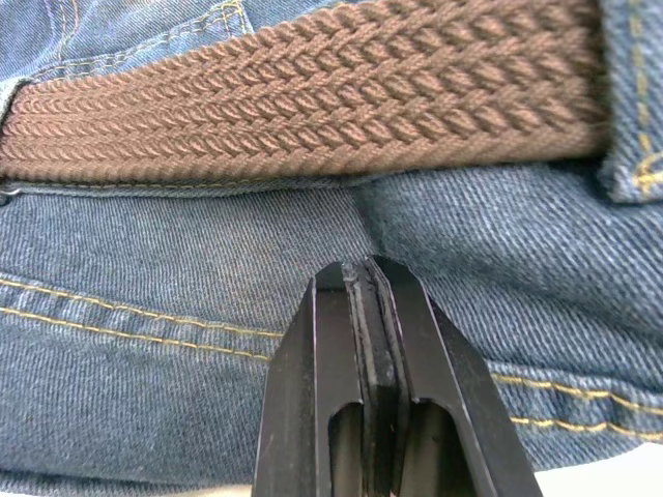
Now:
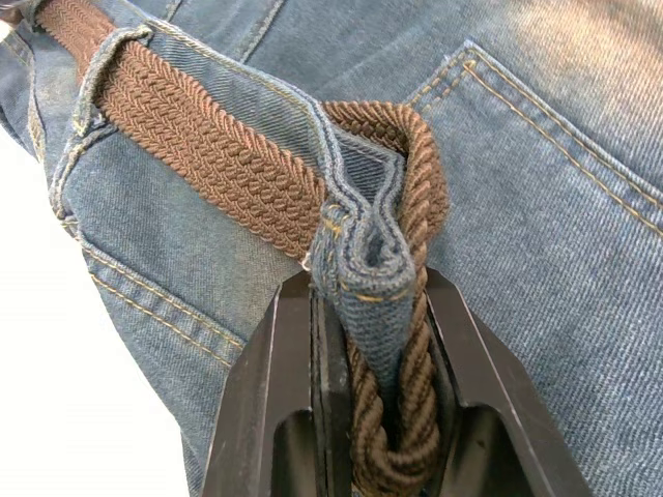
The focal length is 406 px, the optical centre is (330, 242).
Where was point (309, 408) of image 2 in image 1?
on the gripper
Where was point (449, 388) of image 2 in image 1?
on the gripper
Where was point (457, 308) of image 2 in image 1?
on the gripper
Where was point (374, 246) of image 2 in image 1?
moved
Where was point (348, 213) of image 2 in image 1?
moved
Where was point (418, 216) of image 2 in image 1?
moved
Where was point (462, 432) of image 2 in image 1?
on the gripper
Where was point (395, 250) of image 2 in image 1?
moved
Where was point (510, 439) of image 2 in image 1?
on the gripper
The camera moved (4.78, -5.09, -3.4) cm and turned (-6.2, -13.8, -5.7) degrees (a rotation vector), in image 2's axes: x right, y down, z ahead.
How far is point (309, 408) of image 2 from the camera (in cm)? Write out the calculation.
In image 1: it moves with the camera, so can't triangulate
Depth: about 5.4 cm
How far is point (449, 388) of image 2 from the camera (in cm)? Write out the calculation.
In image 1: it moves with the camera, so can't triangulate
Depth: about 5.8 cm
